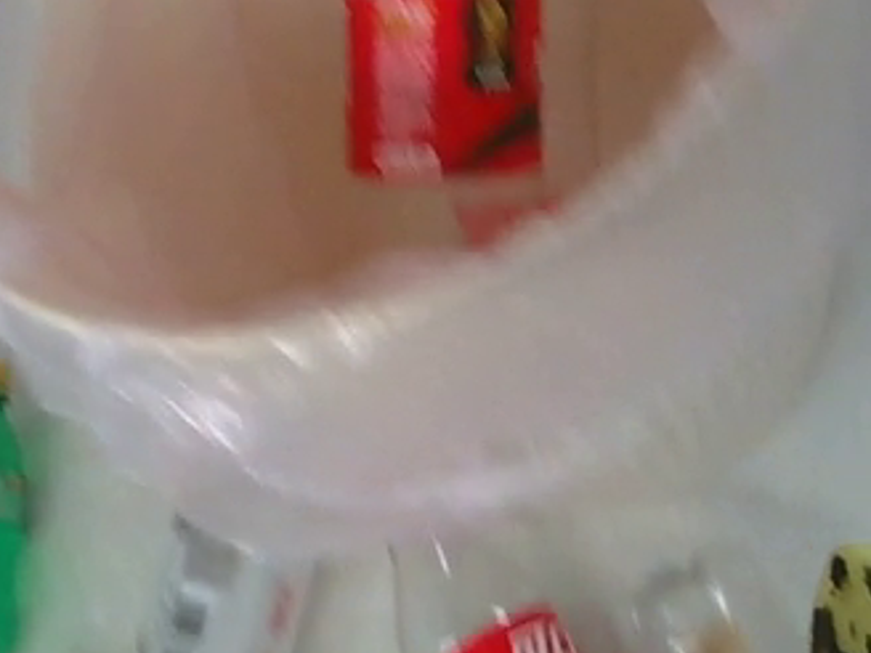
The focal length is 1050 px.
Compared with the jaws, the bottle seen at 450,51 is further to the right in the image.
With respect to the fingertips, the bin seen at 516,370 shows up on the right side of the frame.
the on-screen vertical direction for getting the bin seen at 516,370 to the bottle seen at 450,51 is up
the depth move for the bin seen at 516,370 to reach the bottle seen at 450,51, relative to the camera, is farther
